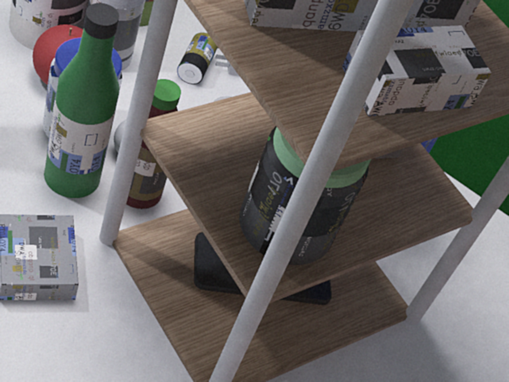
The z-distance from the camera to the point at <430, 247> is 1167 millimeters.
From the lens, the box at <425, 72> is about 746 millimeters away.
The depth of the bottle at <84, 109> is 981 millimeters.
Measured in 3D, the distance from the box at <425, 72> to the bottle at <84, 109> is 370 millimeters.
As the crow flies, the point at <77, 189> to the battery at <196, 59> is 241 millimeters.
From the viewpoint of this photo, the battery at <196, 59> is 1217 millimeters away.
